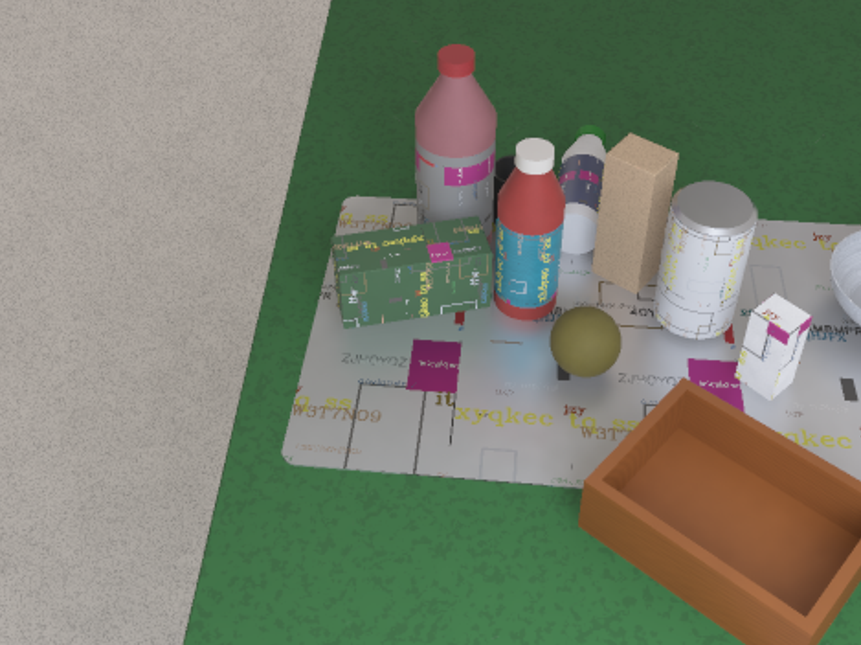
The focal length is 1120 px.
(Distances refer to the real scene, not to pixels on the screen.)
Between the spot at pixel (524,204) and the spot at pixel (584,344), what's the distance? 11.8 centimeters
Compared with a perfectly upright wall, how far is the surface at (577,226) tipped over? 0 deg
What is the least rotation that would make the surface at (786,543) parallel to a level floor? 0 deg
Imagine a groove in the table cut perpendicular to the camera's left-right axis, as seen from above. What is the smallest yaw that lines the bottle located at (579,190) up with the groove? 12 deg
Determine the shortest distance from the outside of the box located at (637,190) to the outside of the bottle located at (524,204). 4.2 centimeters
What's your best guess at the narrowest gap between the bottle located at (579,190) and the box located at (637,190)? 0.6 centimeters
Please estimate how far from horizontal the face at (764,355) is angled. 90 deg
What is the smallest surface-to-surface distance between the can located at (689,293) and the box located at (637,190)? 1.6 centimeters
